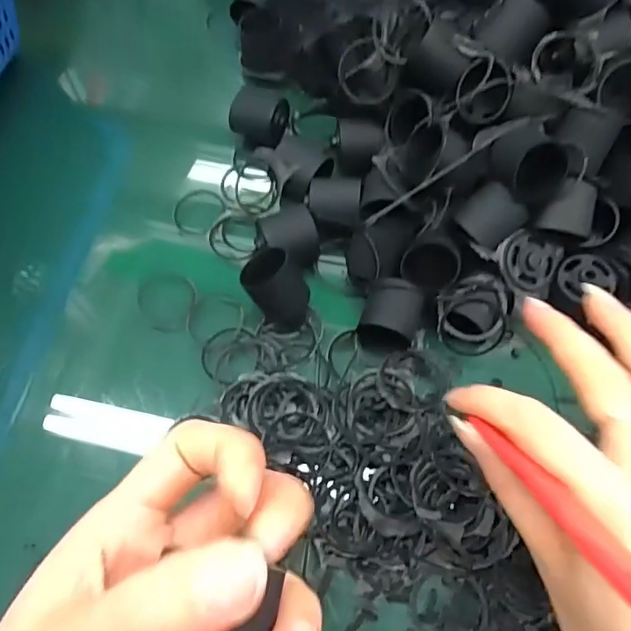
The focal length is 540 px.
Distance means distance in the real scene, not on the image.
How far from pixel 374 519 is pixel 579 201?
0.193 metres

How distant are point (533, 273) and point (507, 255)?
0.062 ft

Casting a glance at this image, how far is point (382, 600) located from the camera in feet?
0.835

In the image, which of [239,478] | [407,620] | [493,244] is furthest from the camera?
[493,244]

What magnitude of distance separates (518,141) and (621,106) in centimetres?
6.8

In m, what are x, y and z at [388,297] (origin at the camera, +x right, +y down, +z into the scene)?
(0.039, -0.010, 0.294)

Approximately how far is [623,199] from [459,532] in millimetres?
197

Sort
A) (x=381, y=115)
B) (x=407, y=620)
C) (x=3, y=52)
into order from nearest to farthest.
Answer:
(x=407, y=620) < (x=381, y=115) < (x=3, y=52)

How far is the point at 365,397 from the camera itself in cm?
28.9

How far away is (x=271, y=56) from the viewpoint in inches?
15.12

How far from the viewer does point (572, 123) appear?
289 mm

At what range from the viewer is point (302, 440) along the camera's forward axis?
0.280 m

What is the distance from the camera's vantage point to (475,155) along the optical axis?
28.8 centimetres

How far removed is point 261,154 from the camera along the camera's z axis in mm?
335

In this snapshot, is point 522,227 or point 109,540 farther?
point 522,227

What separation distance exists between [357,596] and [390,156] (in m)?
0.229

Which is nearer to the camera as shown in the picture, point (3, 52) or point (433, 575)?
point (433, 575)

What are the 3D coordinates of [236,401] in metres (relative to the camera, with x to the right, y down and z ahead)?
(-0.042, 0.046, 0.290)

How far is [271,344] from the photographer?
0.990 feet

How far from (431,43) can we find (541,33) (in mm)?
58

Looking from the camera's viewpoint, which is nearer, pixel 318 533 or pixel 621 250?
pixel 318 533

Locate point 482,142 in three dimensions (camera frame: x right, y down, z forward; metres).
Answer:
(0.086, -0.089, 0.284)

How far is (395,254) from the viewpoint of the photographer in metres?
0.299
